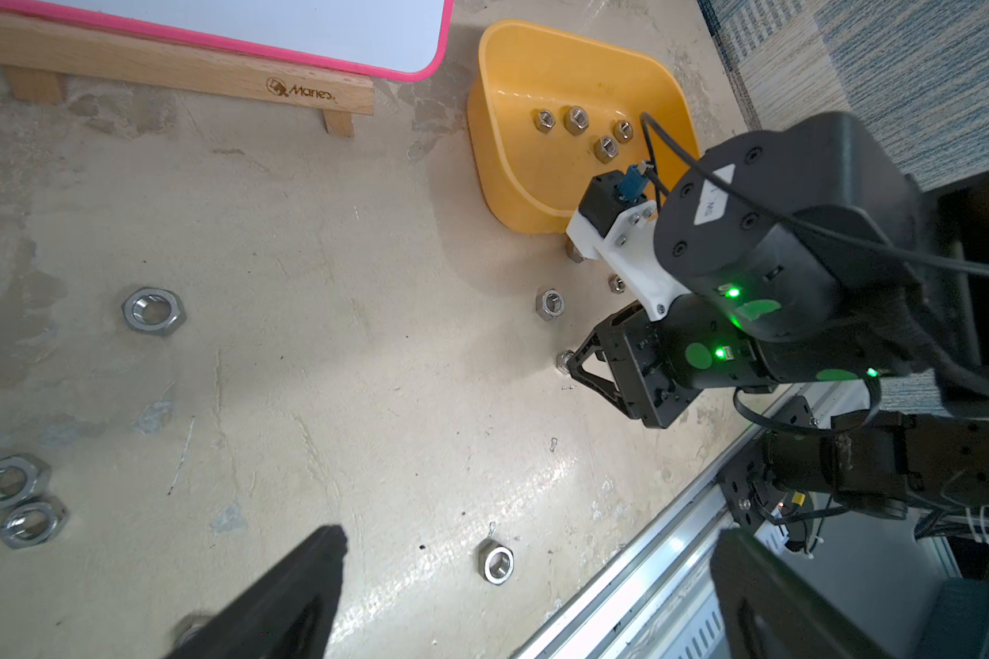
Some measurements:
Tell me how much farther the gripper must advance to line up with the nut at pixel <497, 563>. In centimetres, please.
12.2
gripper has to go left to reach the nut at pixel <497, 563>? (Y/N)
Y
